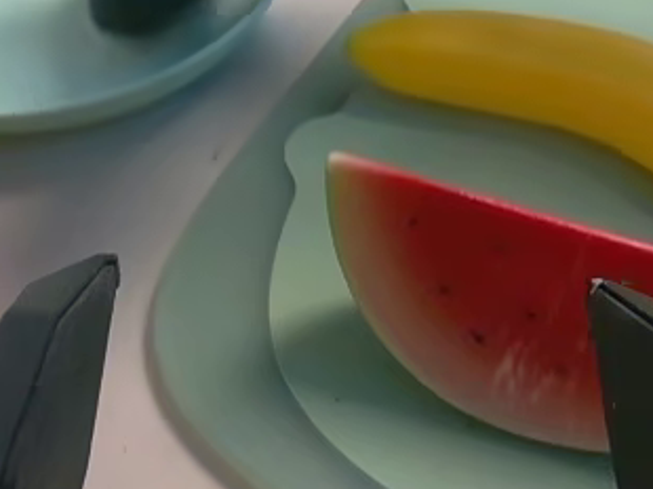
(1) What's the range from the camera to the spot at pixel (298, 336)?
Solution: Approx. 24.2 cm
(2) The spot at pixel (97, 85) vs the spot at pixel (308, 390), which is nearer the lens?
Solution: The spot at pixel (308, 390)
(3) depth from camera for the spot at pixel (510, 209)
Solution: Approx. 18.6 cm
(4) Say the depth of the spot at pixel (506, 281).
Solution: Approx. 19.3 cm
